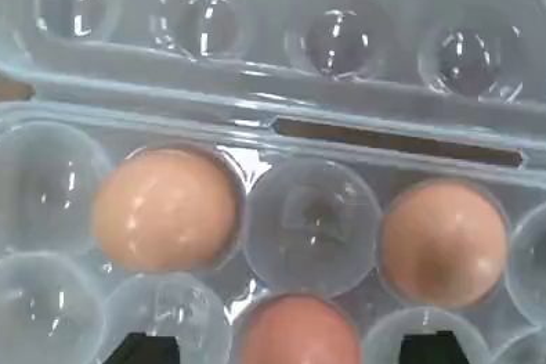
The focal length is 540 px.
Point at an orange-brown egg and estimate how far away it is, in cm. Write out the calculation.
Location: (165, 211)
Endpoints: (94, 211), (238, 211)
Size in the image = 238 - 94 = 144 px
True size ≈ 4.6 cm
Distance = focal length · true size / size in the image = 540 · 4.6 / 144 = 17.2 cm
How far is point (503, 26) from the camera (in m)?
0.190
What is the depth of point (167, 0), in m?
0.189
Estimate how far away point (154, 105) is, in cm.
17.7
